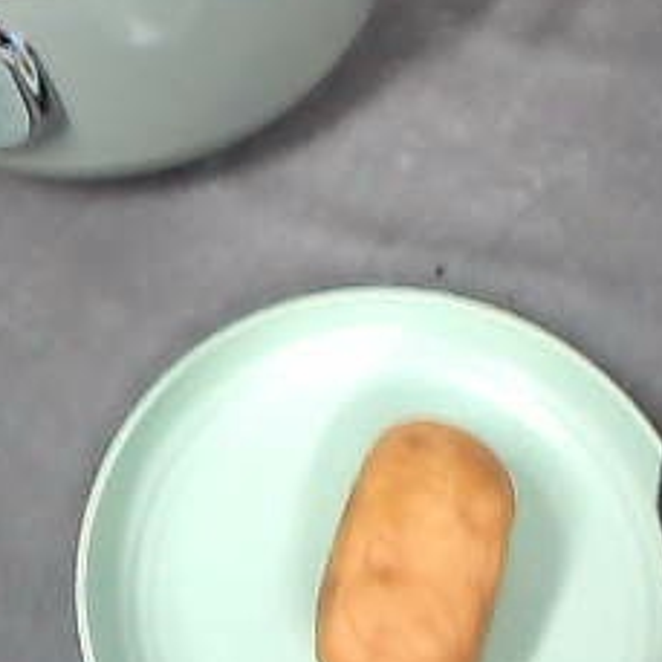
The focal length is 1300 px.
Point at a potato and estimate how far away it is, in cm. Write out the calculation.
Location: (423, 533)
Endpoints: (335, 542), (497, 586)
Span in the image = √((497 - 335)² + (586 - 542)²) = 168 px
Real span ≈ 4.9 cm
Distance from the camera = focal length · real span / span in the image = 1300 · 4.9 / 168 = 37.9 cm
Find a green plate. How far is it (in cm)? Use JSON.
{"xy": [224, 475], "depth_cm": 46.2}
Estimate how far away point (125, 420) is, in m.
0.49
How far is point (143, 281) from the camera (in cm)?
52.1
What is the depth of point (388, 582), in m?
0.39
